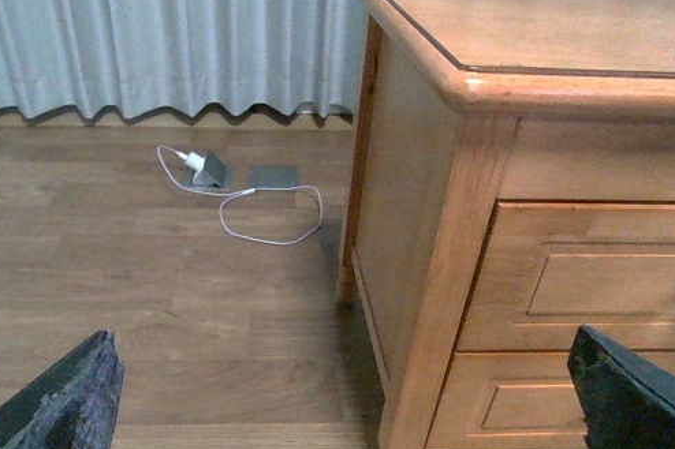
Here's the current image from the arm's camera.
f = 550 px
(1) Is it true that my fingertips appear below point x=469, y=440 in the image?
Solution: No.
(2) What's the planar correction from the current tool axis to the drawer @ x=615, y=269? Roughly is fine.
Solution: Right by 10 in and down by 6 in.
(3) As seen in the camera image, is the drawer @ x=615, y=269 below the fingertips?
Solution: No.
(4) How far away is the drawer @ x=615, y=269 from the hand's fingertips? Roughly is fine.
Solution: 16 in.
